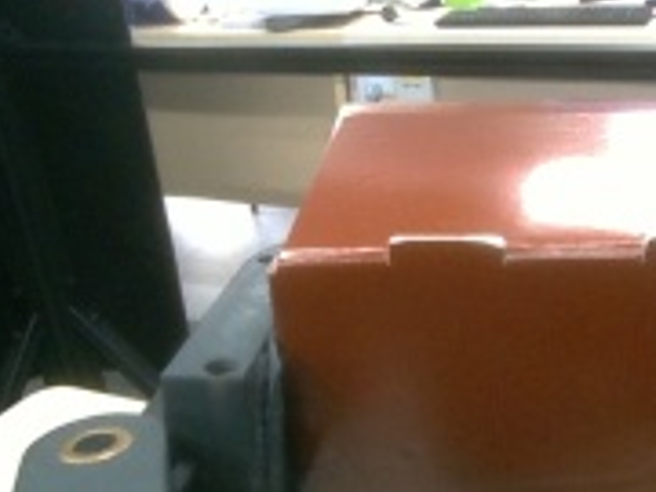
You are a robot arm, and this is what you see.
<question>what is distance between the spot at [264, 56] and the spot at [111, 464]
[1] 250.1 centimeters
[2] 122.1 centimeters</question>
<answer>[2]</answer>
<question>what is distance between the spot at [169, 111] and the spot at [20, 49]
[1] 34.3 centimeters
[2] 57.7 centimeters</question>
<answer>[2]</answer>
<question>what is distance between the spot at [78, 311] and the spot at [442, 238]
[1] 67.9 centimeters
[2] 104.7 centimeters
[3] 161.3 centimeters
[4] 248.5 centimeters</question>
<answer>[3]</answer>
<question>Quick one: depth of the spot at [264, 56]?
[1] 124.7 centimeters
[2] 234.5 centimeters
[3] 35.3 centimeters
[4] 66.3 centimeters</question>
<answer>[1]</answer>
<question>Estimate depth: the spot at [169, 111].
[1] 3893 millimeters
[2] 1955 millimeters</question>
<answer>[2]</answer>
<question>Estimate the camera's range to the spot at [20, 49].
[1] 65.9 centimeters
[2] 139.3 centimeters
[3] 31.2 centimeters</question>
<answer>[2]</answer>
